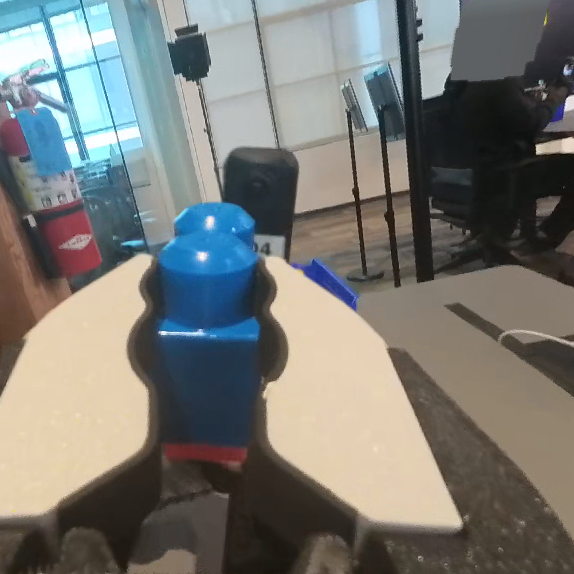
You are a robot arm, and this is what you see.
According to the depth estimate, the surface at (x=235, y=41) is 4.90 metres from the camera.
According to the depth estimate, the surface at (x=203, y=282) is 0.12 metres from the camera.
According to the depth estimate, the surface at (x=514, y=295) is 0.79 metres from the camera.
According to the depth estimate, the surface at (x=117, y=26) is 4.02 metres from the camera.
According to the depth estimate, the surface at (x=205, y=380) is 0.13 metres from the camera.
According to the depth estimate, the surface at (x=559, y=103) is 2.62 metres from the camera.
